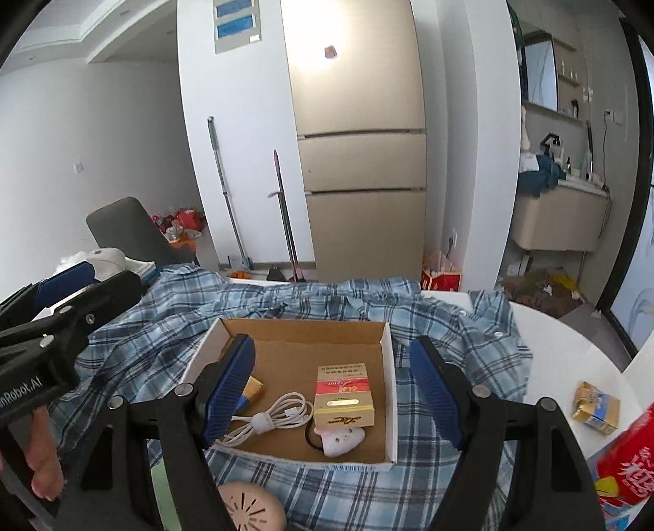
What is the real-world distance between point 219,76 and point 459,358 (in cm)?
185.4

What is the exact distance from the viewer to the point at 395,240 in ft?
3.76

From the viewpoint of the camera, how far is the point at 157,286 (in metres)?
0.44

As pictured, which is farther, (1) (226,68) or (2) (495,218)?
(1) (226,68)

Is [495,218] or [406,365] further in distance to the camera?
[495,218]

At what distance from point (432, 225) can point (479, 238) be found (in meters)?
0.50

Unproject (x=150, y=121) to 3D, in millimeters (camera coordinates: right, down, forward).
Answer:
(-2105, -1729, 2188)

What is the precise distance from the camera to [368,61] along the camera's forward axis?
75.2 cm

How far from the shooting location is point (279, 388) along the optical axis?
29.0 centimetres

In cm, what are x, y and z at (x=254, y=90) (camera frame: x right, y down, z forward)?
(-44.6, -107.6, 127.5)

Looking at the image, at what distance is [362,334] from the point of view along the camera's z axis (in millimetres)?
332

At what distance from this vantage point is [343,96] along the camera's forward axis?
848mm

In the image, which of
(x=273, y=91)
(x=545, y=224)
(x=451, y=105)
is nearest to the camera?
(x=545, y=224)

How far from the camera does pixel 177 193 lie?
286.8 centimetres

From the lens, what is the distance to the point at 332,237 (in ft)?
3.90

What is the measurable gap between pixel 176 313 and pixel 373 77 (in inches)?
39.26

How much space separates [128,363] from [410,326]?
17.09 inches

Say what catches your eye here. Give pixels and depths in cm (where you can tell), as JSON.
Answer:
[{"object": "small gold-and-blue packet", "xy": [596, 408]}, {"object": "small white plush charm", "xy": [343, 438], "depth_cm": 20.6}, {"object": "black hair tie", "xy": [310, 436]}]
